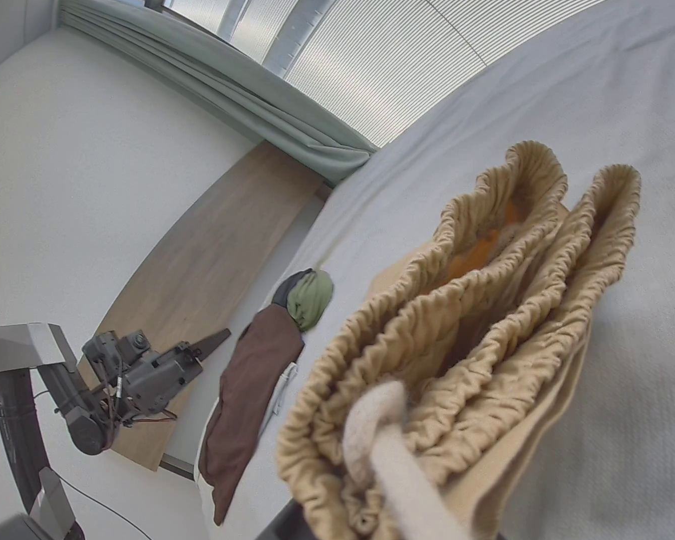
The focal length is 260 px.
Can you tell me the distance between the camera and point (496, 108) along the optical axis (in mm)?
387

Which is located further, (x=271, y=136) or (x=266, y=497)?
(x=271, y=136)

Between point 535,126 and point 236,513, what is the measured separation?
0.670m

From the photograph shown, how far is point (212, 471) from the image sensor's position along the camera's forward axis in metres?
0.394

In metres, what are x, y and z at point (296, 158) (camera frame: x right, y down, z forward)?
(-0.216, -0.563, 1.301)

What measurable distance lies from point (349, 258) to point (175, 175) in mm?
1038

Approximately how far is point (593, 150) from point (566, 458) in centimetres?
24.1

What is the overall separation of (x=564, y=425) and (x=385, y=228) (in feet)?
1.269

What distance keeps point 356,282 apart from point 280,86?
1149 mm

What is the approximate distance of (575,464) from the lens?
63 millimetres

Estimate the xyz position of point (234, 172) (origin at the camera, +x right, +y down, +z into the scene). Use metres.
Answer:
(-0.490, -0.467, 1.199)

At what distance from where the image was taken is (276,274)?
1.118 meters

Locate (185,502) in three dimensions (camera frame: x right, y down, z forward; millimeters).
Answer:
(-580, 778, 637)

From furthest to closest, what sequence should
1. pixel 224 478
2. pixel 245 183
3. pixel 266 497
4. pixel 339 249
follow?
pixel 245 183 > pixel 339 249 > pixel 224 478 > pixel 266 497

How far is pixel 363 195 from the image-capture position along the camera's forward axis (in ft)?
2.404

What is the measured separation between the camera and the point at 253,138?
1.333 meters

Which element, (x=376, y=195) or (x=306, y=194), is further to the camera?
(x=306, y=194)

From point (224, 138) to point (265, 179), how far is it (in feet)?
1.125

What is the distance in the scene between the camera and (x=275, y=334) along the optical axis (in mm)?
493

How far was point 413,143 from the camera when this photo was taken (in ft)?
2.271

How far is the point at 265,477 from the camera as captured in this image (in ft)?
0.901

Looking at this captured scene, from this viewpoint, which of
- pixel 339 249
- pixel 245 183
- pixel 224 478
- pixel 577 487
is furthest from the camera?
pixel 245 183

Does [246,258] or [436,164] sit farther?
[246,258]
